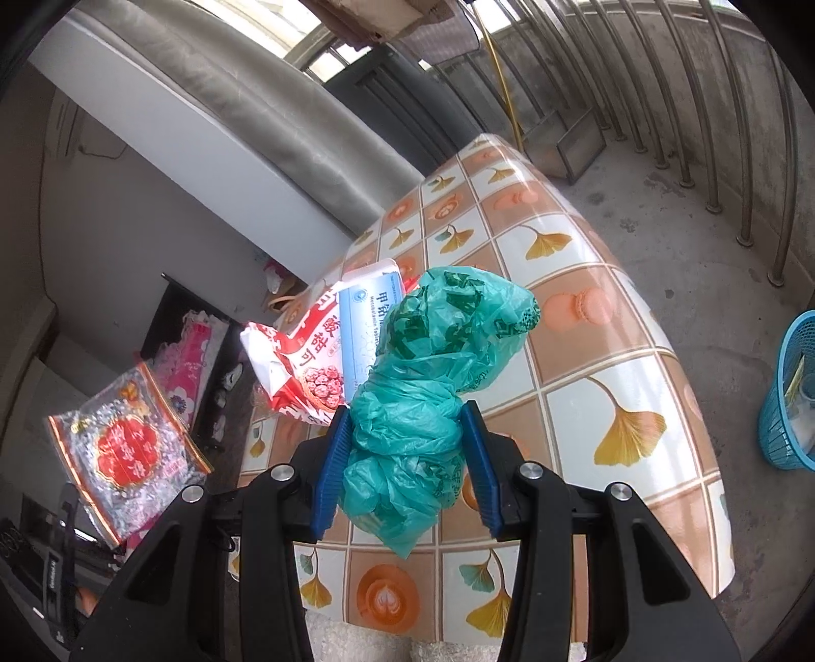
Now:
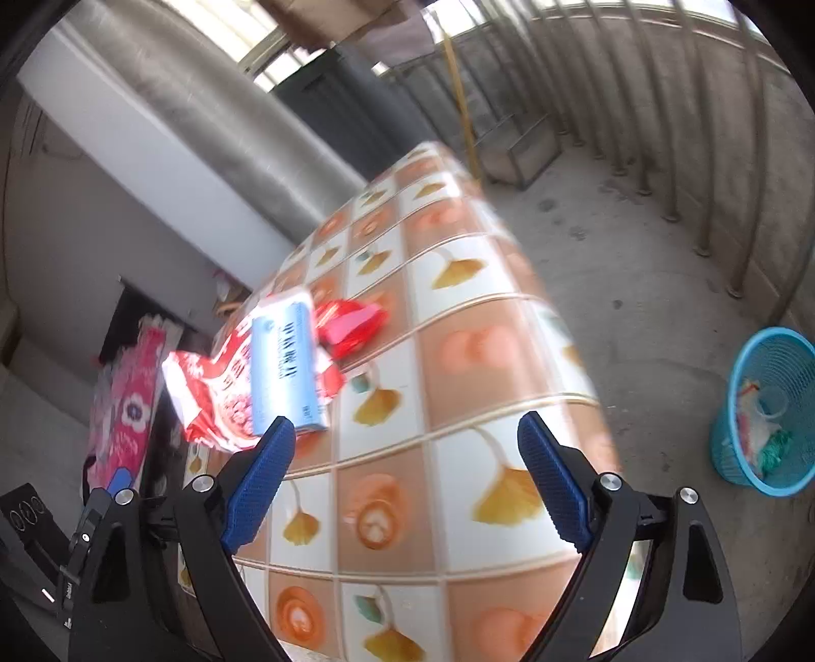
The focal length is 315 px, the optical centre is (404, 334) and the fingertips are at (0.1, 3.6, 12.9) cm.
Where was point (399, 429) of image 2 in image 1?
[509, 387]
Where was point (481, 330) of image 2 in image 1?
[579, 293]
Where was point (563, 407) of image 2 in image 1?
[658, 358]
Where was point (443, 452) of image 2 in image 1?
[556, 404]
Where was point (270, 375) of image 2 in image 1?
[365, 342]
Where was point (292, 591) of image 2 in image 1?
[378, 570]
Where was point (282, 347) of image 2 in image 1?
[377, 315]
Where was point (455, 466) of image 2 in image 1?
[571, 415]
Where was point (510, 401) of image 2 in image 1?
[616, 351]
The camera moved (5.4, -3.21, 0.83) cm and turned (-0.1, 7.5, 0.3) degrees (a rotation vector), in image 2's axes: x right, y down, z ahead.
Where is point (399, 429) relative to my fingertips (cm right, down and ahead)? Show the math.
Match in image 1: (509, 387)
Lens distortion: too large to triangulate
Depth by eye ≈ 23.3 cm
Right of the camera ≈ -0.4 cm
Down from the camera ≈ 7.3 cm
From the fingertips = (right, down, depth) - fingertips = (-0.4, 7.3, 23.3) - (0.1, 3.6, 12.9) = (-0.5, 3.7, 10.4) cm
If I closed now, would that point be between the fingertips? no
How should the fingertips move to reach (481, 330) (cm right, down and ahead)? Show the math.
Match in image 1: (579, 293)
Lens distortion: too large to triangulate
Depth by eye ≈ 23.7 cm
Right of the camera = (x - centre x) · depth / focal length = (481 - 404) · 23.7 / 315 = 5.8 cm
Down from the camera = (y - centre y) · depth / focal length = (330 - 334) · 23.7 / 315 = -0.3 cm
From the fingertips = (right, down, depth) - fingertips = (5.8, -0.3, 23.7) - (0.1, 3.6, 12.9) = (5.7, -3.9, 10.8) cm
If I closed now, would that point be between the fingertips? no
